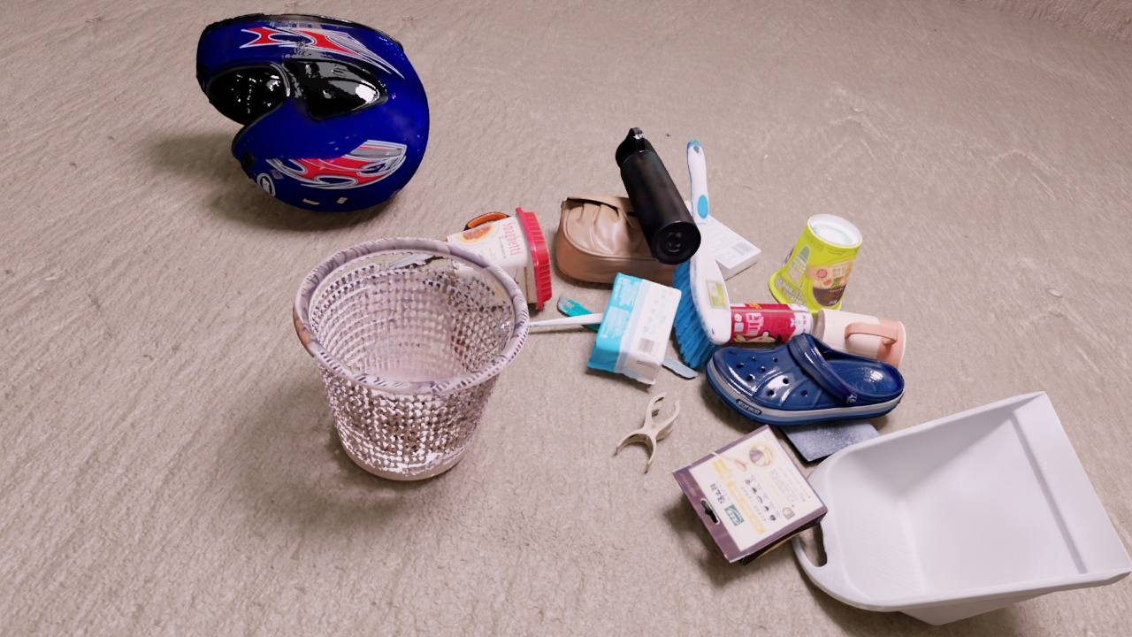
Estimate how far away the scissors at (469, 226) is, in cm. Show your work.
Edge pixels: (418, 259), (501, 212)
Real size parallel to the image plane: about 13.9 cm
Size in pixels = sqrt((501 - 418)^2 + (259 - 212)^2) = 95 px
Focal length: about 810 px
Depth = focal length * real size / size in pixels = 810 * 13.9 / 95 = 118.5 cm
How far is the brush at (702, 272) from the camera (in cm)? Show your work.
Edge pixels: (697, 141), (697, 369)
Real size parallel to the image plane: about 31.0 cm
Size in pixels = 369 - 141 = 228 px
Depth = focal length * real size / size in pixels = 810 * 31.0 / 228 = 110.1 cm
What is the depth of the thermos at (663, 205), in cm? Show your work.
Edge pixels: (624, 139), (684, 261)
Real size parallel to the image plane: about 18.9 cm
Size in pixels = sqrt((684 - 624)^2 + (261 - 139)^2) = 136 px
Depth = focal length * real size / size in pixels = 810 * 18.9 / 136 = 112.6 cm
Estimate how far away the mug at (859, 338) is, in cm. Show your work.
Edge pixels: (814, 319), (905, 346)
Real size parallel to the image plane: about 12.6 cm
Size in pixels = sqrt((905 - 814)^2 + (346 - 319)^2) = 95 px
Depth = focal length * real size / size in pixels = 810 * 12.6 / 95 = 107.4 cm
